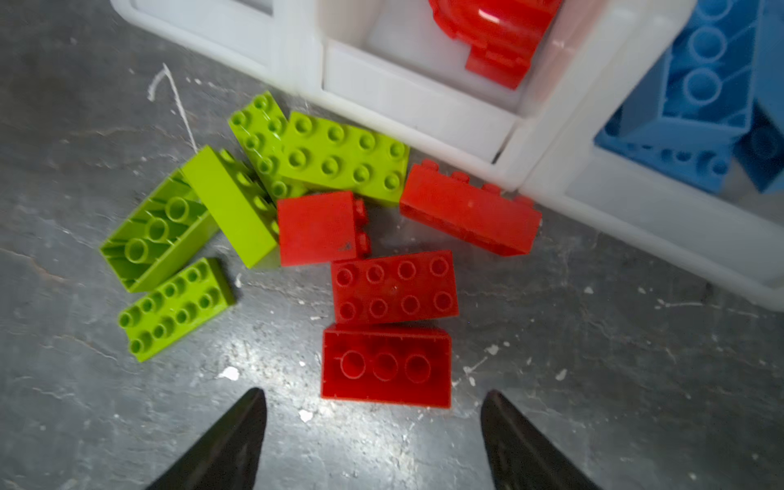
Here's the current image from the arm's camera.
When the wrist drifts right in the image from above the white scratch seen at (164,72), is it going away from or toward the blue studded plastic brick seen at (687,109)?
toward
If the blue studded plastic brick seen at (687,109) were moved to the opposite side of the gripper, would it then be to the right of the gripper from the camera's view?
no
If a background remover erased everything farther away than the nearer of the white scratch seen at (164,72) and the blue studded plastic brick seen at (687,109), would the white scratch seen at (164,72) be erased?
yes
